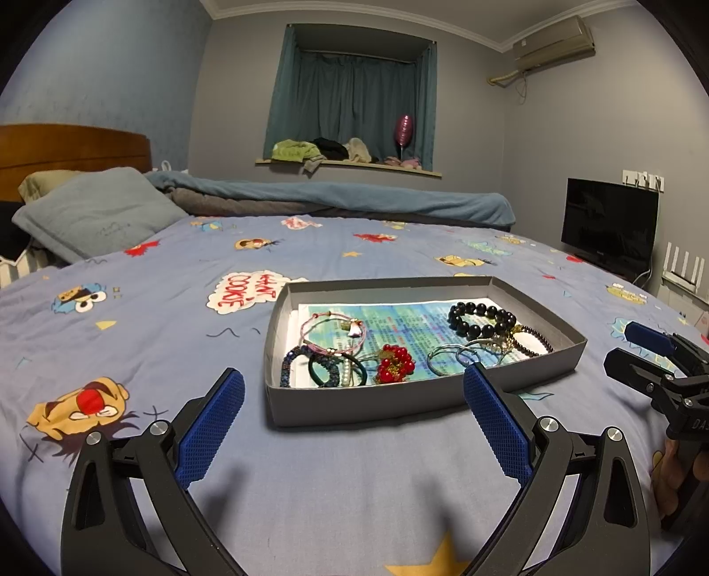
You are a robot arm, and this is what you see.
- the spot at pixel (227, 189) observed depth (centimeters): 103.7
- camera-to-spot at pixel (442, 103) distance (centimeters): 194.7
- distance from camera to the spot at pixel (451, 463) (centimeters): 13.3
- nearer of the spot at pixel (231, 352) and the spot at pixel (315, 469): spot at pixel (315, 469)
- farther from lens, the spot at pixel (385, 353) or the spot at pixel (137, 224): spot at pixel (137, 224)
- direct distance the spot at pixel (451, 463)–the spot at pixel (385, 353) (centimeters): 12.1
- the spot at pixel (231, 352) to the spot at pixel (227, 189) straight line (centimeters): 105.2
